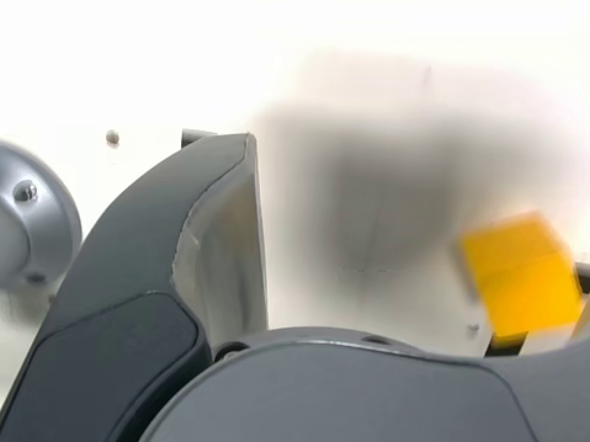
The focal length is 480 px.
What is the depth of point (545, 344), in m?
0.27
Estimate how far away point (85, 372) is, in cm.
6.5
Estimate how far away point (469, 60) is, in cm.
22.1
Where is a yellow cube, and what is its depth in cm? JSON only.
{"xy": [521, 276], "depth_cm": 21.6}
